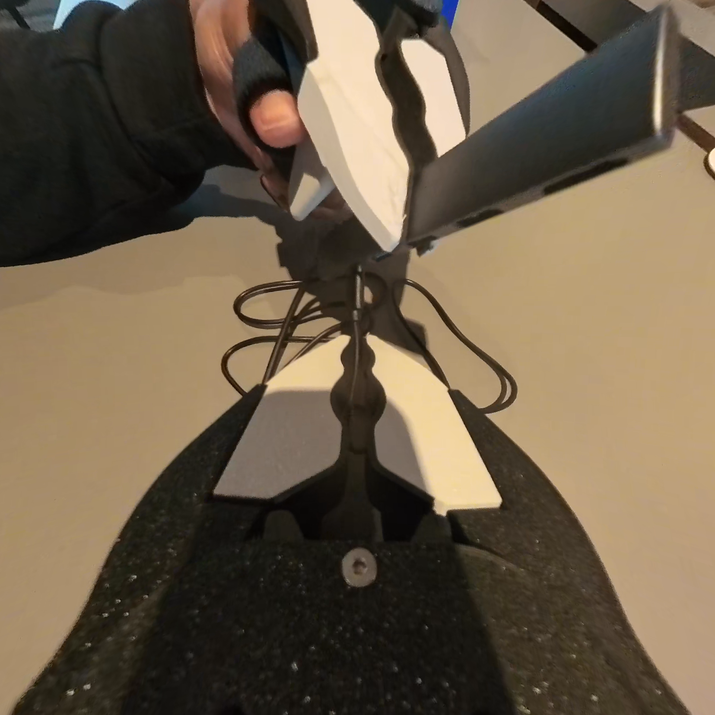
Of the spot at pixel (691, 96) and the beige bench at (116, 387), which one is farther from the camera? The spot at pixel (691, 96).
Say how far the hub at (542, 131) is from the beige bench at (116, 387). About 227 mm.
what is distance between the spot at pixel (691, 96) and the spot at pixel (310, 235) About 387 mm.
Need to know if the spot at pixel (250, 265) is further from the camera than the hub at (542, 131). Yes.
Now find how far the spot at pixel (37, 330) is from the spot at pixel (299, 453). About 238 mm.
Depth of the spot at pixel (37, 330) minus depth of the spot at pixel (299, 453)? About 127 mm.
